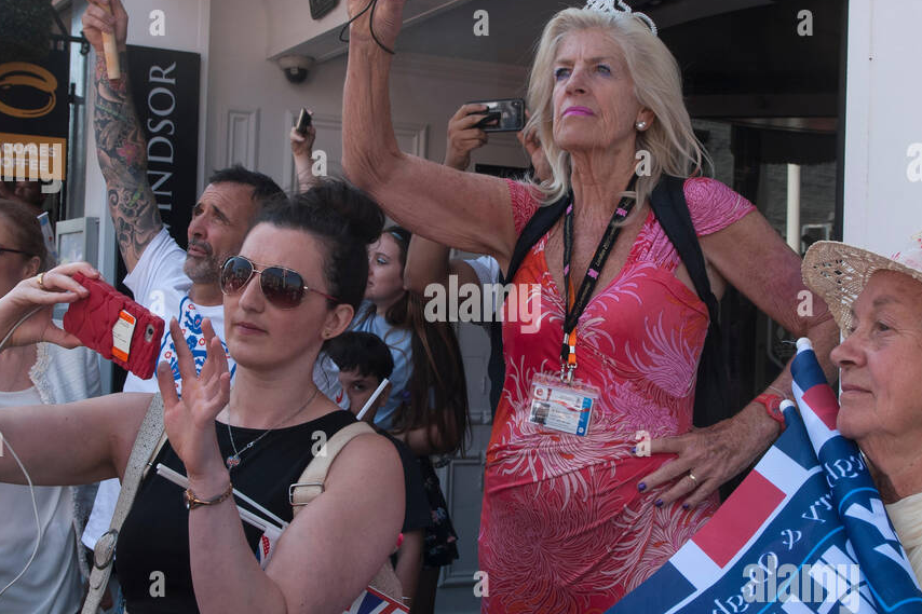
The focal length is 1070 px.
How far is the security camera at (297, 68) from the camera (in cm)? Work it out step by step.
Edge pixels: (276, 61), (314, 61)
True span ~ 23.7 cm
Span in pixels = 314 - 276 = 38 px
Depth = focal length * true span / span in pixels = 1070 * 23.7 / 38 = 667.3 cm
